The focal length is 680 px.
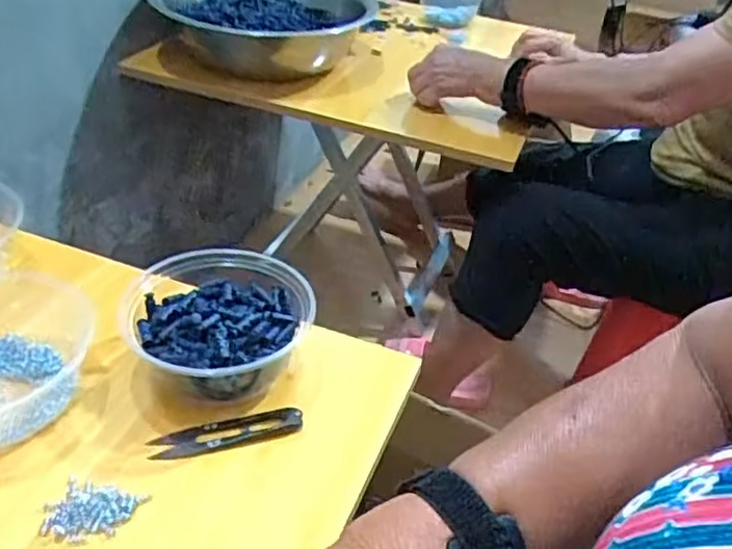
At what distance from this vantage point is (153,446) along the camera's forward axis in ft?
1.51

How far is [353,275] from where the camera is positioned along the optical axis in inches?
57.88

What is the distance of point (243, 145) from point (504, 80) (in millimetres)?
670

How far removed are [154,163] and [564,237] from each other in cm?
68.9

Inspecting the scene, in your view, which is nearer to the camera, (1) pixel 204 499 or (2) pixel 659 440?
(2) pixel 659 440

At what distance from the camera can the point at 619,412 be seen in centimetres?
32.4

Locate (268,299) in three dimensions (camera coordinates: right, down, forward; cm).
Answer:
(-7.3, 1.9, 51.4)

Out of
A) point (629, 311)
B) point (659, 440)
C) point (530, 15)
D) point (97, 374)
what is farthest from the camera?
point (530, 15)

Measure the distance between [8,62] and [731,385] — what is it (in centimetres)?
91.9

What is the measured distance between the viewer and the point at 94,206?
107.6 cm

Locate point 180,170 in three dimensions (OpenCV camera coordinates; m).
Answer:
(-0.333, -0.187, 1.226)

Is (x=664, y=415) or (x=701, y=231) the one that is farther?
(x=701, y=231)

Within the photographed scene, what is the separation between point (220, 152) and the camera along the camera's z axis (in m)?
1.33

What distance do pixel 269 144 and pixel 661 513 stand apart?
1.33 meters

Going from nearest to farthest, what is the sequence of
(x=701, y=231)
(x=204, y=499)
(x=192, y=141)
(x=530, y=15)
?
1. (x=204, y=499)
2. (x=701, y=231)
3. (x=192, y=141)
4. (x=530, y=15)

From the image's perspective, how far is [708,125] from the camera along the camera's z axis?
0.83 metres

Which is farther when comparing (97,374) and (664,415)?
(97,374)

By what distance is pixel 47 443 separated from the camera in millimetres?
459

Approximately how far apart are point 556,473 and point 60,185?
0.91m

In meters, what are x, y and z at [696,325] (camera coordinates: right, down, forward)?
(0.163, 0.025, 0.337)

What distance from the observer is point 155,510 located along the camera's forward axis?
0.42 m

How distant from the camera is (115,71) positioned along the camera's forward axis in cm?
100.9

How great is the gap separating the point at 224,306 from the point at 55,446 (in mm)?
145
